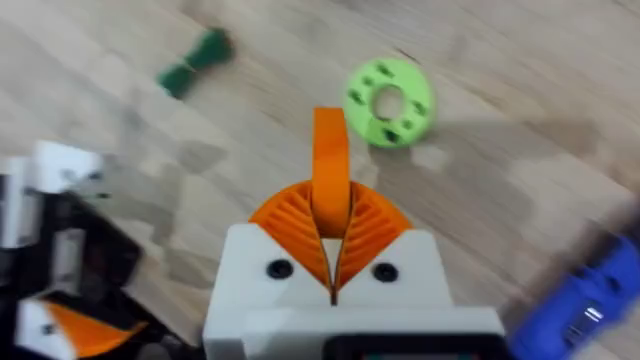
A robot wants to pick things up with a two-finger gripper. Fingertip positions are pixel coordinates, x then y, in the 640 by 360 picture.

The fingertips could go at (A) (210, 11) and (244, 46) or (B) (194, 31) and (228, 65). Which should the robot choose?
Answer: B

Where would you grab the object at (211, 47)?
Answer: [[187, 50], [211, 79]]

